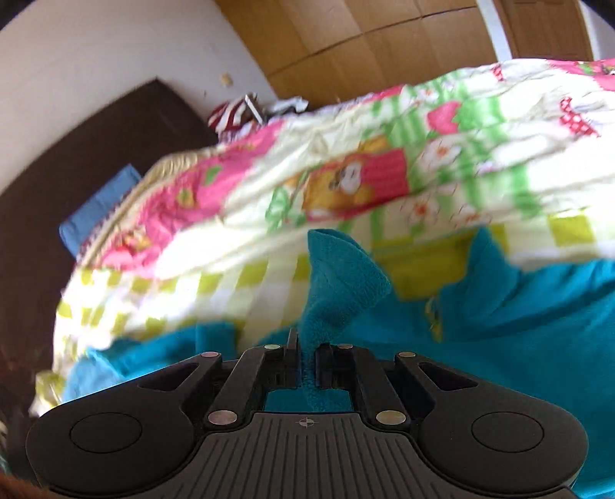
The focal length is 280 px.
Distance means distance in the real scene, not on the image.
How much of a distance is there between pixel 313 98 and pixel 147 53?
4.098 ft

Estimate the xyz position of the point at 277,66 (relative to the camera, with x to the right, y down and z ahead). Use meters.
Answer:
(-0.225, -1.474, 1.779)

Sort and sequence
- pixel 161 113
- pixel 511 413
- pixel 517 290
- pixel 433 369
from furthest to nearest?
1. pixel 161 113
2. pixel 517 290
3. pixel 433 369
4. pixel 511 413

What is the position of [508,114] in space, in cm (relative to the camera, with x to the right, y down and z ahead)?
(39.4, -29.4, 40.6)

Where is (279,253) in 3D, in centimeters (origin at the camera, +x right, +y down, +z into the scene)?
(-4.4, -1.7, 44.7)

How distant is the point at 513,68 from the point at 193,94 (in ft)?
5.080

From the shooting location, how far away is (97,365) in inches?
15.15

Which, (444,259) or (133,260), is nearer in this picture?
(444,259)

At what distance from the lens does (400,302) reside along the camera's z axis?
0.266 meters

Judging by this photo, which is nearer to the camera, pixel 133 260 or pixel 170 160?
pixel 133 260

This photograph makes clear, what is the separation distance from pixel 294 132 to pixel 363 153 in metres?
0.497

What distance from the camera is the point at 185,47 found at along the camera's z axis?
1.259m

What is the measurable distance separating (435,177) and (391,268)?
6.63 inches

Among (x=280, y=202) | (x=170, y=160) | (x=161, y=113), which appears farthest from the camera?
(x=161, y=113)

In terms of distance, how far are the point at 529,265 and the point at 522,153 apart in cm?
18.7

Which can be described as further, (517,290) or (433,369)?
(517,290)

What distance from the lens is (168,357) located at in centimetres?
34.3

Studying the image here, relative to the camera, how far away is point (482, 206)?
304 millimetres

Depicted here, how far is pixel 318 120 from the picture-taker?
83.6 centimetres

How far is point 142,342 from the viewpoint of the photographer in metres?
0.471

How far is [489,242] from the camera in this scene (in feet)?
0.698

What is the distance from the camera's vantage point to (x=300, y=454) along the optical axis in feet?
0.150

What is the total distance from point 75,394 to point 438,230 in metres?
0.630
